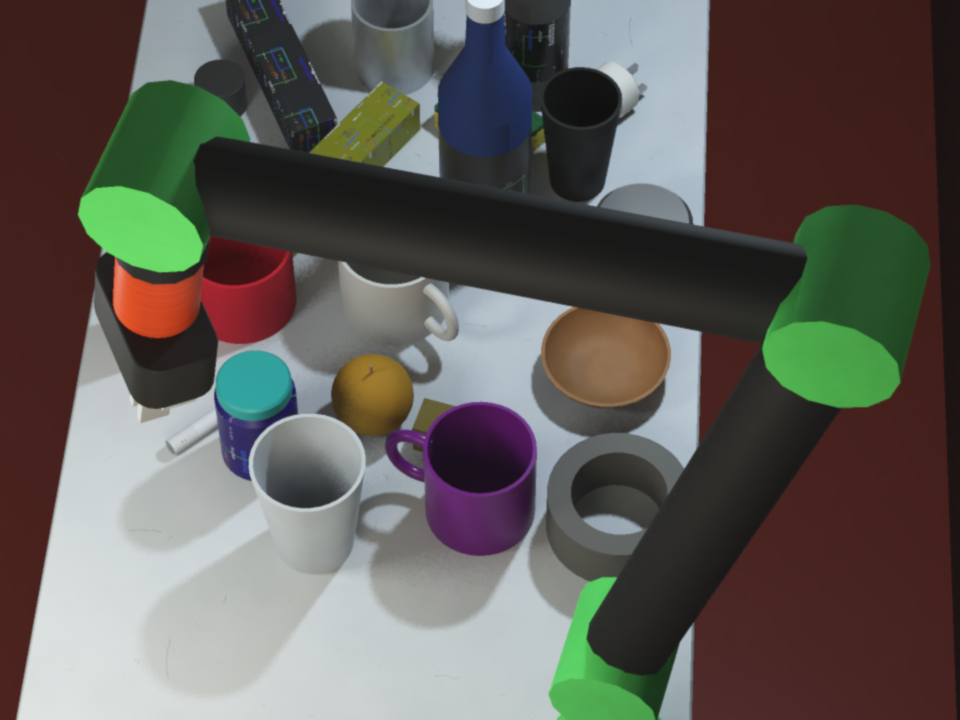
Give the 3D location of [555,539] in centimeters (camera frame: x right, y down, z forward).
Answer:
(5.9, 14.1, 217.7)

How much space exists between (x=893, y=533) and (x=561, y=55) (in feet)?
2.67

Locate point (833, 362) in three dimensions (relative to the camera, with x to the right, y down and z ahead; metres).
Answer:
(0.193, 0.001, 1.516)

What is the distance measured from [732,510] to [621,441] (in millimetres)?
515

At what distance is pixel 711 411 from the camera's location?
306.8 centimetres

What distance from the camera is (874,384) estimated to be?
1.52 metres

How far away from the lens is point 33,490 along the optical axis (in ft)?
9.87

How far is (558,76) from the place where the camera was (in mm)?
2339

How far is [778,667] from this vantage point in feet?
9.46

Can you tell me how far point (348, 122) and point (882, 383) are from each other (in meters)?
0.97

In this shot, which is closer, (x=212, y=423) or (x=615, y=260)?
(x=615, y=260)

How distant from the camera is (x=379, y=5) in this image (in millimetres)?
2468

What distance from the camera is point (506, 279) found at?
1.57 metres

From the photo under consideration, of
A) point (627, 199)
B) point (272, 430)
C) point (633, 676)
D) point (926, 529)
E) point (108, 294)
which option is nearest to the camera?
point (108, 294)

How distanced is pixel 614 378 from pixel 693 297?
755mm

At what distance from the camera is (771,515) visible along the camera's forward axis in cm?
299.0

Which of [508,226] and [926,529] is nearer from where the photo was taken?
[508,226]
